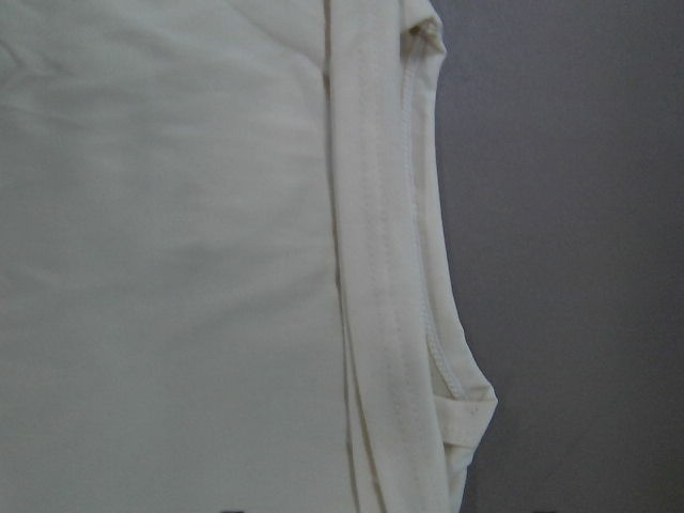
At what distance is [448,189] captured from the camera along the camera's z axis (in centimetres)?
22.4

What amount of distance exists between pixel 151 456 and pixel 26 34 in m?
0.181

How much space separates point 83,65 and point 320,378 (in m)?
0.165

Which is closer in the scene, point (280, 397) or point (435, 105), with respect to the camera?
point (280, 397)

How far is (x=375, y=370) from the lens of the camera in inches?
7.89

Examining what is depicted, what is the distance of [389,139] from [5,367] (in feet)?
0.578

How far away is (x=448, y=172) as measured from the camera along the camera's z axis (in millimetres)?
225

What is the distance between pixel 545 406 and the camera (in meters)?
0.216

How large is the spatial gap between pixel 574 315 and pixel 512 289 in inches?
1.24

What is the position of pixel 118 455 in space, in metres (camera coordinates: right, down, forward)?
(-0.085, 0.076, 0.186)

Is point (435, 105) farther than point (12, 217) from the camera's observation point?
Yes

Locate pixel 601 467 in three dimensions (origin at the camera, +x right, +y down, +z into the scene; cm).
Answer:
(11.3, 9.3, 21.5)

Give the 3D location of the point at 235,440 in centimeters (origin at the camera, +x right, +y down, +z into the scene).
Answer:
(-4.2, 7.2, 19.2)

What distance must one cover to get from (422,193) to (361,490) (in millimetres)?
126

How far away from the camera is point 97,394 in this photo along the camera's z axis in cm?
18.7

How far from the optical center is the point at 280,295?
0.203 meters

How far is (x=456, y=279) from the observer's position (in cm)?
21.9

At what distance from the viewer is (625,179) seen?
236mm

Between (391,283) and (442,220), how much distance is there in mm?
39

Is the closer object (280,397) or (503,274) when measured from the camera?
(280,397)

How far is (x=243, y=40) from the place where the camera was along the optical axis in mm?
219
